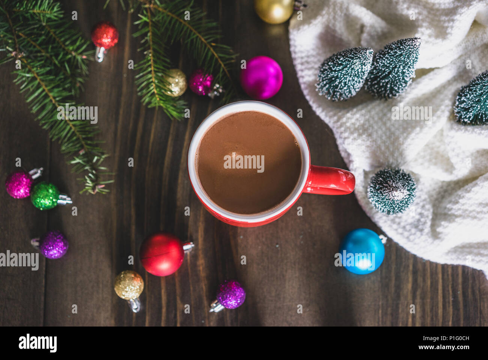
I'd like the distance from the camera to the pink shiny ornament ball located at (261, 78). (in inches) Number only. 18.2
What's the camera's distance to the point at (157, 242) in inches? Number only. 17.8
What distance is the red mug from the camera at in inches? Number only. 16.6
depth from camera for the blue shiny ornament ball located at (361, 251)
(in inches) Number only. 18.1
I need to know: is the small gold ornament ball located at (128, 284) over 40 inches from the camera? Reply YES or NO. NO
Determine the distance from the blue shiny ornament ball located at (361, 251) to the pink shiny ornament ball located at (261, 78). (in inches) Number only. 6.4
